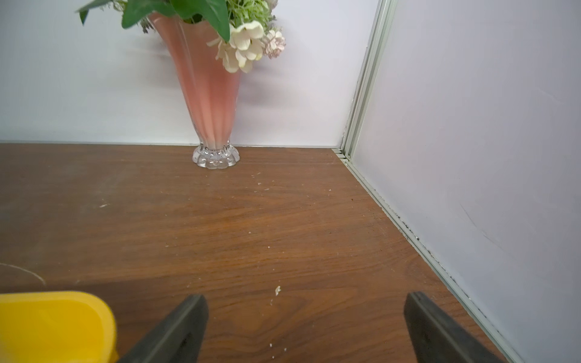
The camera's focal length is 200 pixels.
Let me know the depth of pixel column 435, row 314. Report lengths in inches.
The camera is 3.0 in from pixel column 435, row 314.

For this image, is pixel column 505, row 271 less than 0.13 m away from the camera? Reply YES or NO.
NO

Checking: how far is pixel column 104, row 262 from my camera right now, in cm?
That's 23.6 cm.

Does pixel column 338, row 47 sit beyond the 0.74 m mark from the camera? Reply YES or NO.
NO

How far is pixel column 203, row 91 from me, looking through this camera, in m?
Its depth is about 0.340 m.

